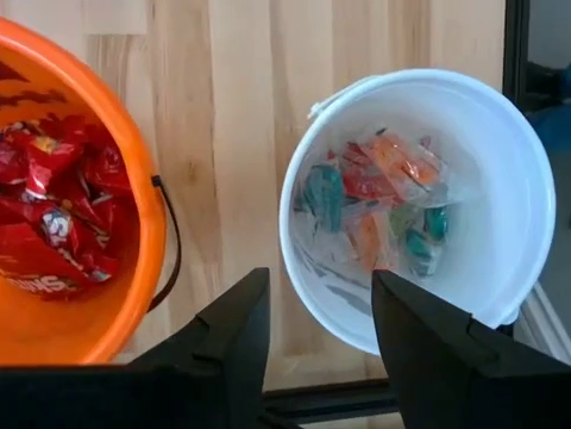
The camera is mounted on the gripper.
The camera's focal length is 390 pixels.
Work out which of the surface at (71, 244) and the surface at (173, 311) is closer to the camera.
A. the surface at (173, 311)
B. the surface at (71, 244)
B
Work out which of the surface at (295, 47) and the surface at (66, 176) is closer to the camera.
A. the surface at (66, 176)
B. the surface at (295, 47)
A
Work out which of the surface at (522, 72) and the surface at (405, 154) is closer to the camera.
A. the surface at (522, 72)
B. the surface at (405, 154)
B
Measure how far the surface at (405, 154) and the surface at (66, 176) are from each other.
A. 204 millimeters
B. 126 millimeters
A
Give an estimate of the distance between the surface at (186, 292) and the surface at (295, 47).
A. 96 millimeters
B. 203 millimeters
B
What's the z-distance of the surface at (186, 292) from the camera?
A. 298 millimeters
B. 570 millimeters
A
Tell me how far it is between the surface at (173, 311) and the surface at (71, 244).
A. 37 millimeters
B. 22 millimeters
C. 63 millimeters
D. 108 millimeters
D
